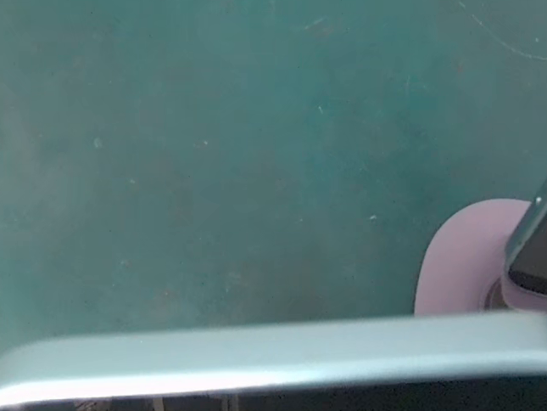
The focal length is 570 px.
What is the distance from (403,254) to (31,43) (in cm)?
17.8

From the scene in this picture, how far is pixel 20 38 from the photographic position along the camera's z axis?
0.826ft

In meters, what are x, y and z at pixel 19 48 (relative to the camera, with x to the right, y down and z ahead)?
(-0.109, -0.063, 0.251)

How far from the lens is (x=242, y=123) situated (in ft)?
0.79

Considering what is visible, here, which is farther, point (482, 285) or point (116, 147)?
point (116, 147)

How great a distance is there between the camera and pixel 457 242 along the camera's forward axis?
0.729 feet

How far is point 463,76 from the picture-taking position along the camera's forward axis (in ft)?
0.79

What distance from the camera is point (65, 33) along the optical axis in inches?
9.92

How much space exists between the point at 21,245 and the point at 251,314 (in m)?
0.10

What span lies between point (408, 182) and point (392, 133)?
0.02 m

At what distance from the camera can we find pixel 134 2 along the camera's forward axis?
25.4cm

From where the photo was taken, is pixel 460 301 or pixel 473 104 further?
pixel 473 104

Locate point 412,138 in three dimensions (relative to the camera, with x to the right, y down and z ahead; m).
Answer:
(0.057, -0.025, 0.236)

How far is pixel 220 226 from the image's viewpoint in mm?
229

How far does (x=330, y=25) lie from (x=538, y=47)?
0.289 ft

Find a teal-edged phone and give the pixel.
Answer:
[297, 374]

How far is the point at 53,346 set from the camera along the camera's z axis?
0.06 meters
